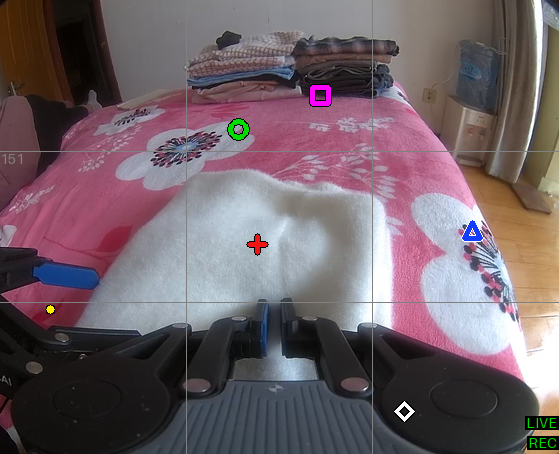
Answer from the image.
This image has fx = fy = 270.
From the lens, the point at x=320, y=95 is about 63.9cm away.
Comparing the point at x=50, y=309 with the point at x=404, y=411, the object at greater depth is the point at x=50, y=309.
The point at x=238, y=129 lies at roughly 49.6cm from the camera.
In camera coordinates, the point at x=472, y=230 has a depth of 24.4cm.
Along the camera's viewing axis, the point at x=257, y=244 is 18.8cm out.
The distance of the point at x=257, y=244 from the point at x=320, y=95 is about 58.7cm.
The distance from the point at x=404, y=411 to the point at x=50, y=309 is 33.7cm.
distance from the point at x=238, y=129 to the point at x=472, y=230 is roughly 43.0cm
